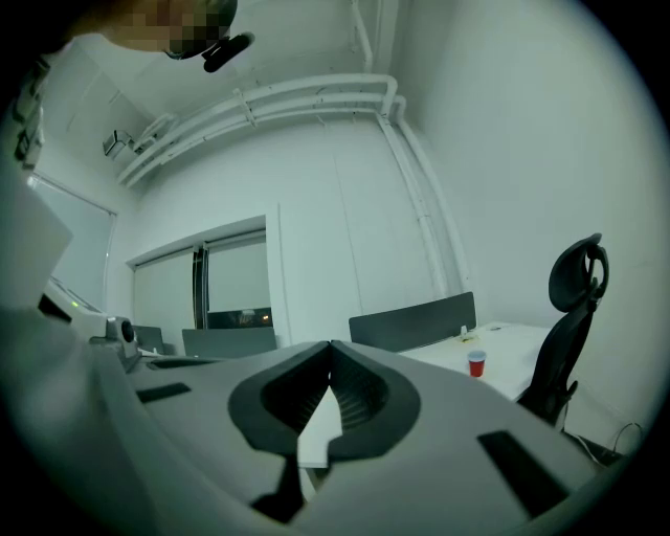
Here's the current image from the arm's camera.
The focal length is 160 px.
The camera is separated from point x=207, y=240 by 1218 millimetres.
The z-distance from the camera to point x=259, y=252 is 1217 millimetres.
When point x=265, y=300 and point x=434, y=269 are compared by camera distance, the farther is point x=265, y=300.
